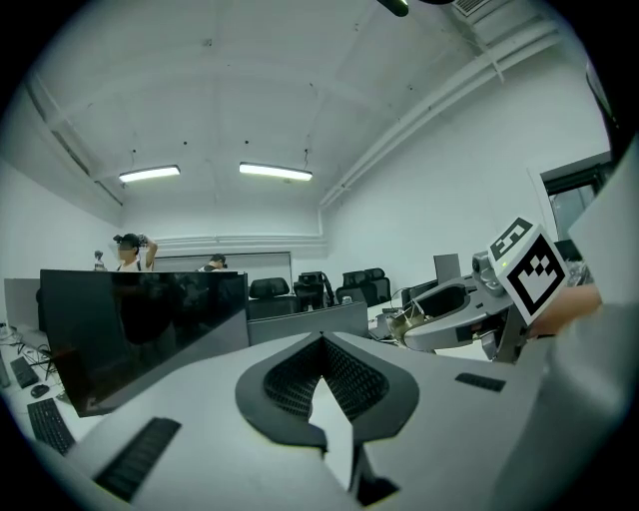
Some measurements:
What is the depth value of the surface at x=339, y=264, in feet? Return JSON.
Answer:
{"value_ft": 11.7}
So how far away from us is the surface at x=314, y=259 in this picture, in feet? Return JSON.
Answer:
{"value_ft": 13.2}
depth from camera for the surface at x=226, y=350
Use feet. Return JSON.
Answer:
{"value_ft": 1.4}
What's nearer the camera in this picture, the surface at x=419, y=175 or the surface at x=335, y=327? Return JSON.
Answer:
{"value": "surface at x=335, y=327"}
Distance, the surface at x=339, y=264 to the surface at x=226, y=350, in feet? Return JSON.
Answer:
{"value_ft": 10.7}
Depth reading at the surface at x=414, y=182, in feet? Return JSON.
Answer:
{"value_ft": 5.9}
